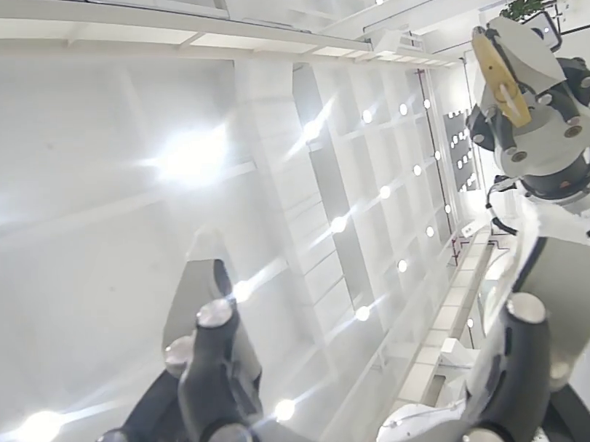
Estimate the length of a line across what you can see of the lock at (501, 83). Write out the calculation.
Real size ~ 6.5 cm
Opposite edges: (473, 32), (524, 125)
Apparent size = sqrt((524 - 473)**2 + (125 - 32)**2) = 106 px
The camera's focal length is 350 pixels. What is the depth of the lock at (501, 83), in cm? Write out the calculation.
Distance from the camera = focal length * real size / apparent size = 350 * 6.5 / 106 = 21.5 cm
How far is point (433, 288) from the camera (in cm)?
647.5
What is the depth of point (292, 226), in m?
4.314
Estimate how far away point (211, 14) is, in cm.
375.9
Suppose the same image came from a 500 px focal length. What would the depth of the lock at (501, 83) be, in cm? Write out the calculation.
Distance from the camera = focal length * real size / apparent size = 500 * 6.5 / 106 = 30.7 cm
